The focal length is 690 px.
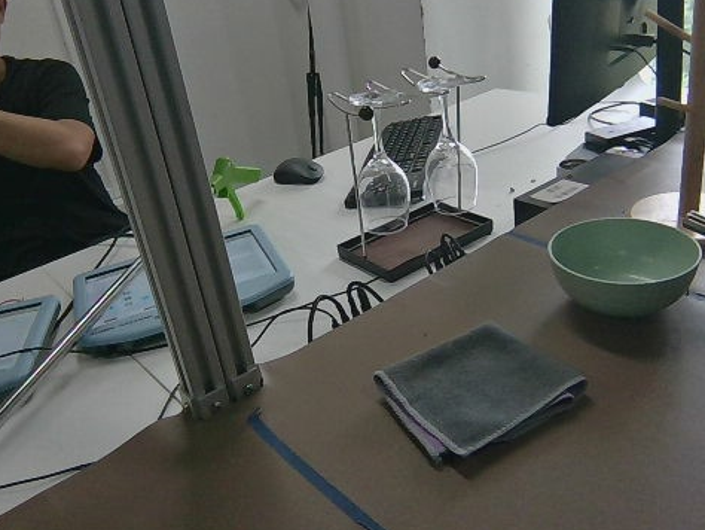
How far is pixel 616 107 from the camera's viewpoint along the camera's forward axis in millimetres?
1478

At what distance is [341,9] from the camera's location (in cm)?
261.5

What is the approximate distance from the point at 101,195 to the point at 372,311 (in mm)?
891

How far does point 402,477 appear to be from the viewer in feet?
1.678

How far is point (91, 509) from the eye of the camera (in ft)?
1.712

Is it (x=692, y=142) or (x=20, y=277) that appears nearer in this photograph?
(x=692, y=142)

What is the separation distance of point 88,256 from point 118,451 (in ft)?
2.318

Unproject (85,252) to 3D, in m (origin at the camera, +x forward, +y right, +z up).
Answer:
(1.222, -0.472, 0.023)

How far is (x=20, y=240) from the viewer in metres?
1.315

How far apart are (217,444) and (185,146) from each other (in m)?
0.241

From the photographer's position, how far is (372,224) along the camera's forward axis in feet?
3.299

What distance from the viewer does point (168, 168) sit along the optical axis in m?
0.513

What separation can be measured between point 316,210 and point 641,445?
2.632 feet

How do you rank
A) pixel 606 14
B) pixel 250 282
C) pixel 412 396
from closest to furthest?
pixel 412 396, pixel 250 282, pixel 606 14

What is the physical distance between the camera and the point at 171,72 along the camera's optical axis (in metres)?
0.490

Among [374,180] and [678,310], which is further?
[374,180]

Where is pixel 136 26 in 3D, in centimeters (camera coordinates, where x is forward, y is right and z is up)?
(46.9, -14.8, 16.4)

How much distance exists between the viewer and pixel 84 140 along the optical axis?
1.208 m

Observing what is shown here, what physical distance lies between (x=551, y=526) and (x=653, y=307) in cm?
25.2

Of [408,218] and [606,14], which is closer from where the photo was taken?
[408,218]

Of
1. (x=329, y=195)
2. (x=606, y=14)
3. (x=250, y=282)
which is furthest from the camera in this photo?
(x=329, y=195)

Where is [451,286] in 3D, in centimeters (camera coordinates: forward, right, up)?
(74.0, 10.5, -2.3)

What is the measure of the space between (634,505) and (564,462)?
55mm
